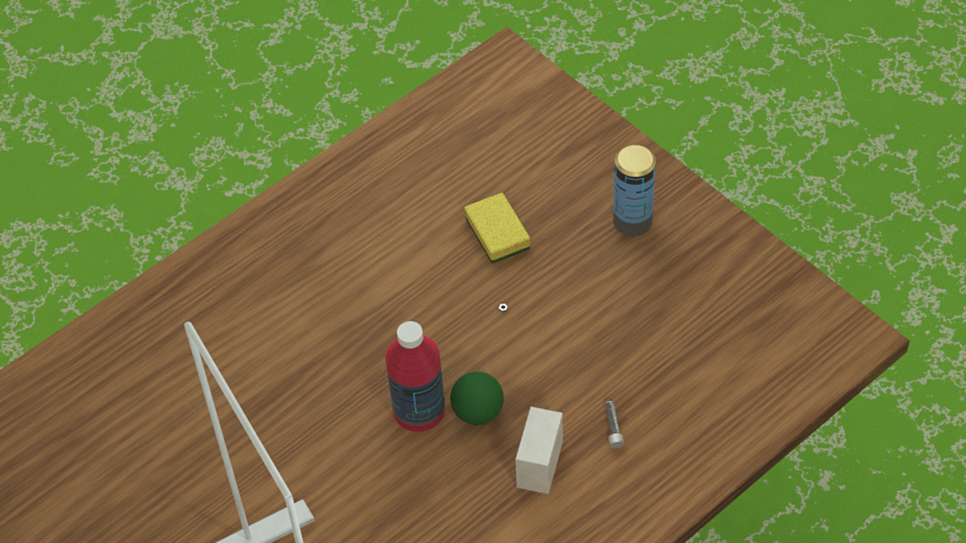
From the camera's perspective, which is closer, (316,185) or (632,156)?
(632,156)

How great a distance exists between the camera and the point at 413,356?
7.319 ft

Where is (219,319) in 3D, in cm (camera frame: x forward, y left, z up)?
(245.3, 34.6, -6.3)

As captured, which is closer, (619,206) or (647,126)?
(619,206)

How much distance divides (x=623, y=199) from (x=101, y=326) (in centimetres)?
70.4

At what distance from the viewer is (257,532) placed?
2248 millimetres

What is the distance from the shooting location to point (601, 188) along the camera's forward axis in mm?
2561

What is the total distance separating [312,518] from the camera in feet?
7.415

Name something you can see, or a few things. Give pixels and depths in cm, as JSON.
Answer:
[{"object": "bolt", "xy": [613, 427], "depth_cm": 231.6}, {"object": "ball", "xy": [477, 398], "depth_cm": 229.2}]

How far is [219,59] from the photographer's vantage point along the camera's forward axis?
372.5cm

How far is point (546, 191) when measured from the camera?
2.561 metres

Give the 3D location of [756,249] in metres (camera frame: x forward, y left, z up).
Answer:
(2.489, -0.364, 0.030)

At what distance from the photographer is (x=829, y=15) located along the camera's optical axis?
3.735 meters

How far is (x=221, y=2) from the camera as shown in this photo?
3.819 metres

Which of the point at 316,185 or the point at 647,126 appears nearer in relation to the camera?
the point at 316,185

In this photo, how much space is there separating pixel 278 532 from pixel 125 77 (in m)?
1.681

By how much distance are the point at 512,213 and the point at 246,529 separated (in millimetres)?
576

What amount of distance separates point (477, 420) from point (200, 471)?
34.9 cm
